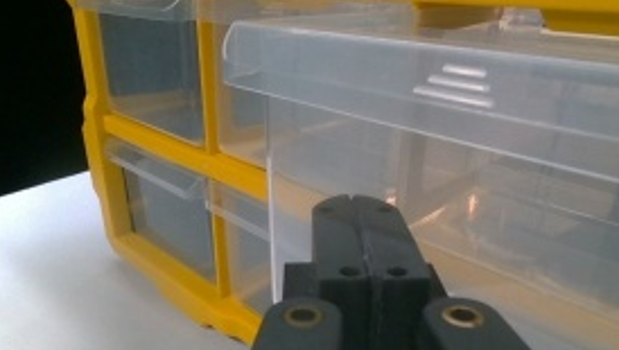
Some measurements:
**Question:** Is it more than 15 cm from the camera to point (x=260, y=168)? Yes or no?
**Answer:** yes

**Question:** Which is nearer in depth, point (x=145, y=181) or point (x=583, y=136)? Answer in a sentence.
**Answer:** Of the two, point (x=145, y=181) and point (x=583, y=136), the one nearest the camera is point (x=583, y=136).

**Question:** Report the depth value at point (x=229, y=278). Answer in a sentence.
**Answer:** By my estimate, point (x=229, y=278) is 29.8 cm from the camera.

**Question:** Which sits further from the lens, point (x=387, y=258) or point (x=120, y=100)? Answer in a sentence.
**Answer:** Measured from the camera, the farther of point (x=120, y=100) and point (x=387, y=258) is point (x=120, y=100).

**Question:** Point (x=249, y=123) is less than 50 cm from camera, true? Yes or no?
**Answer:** yes

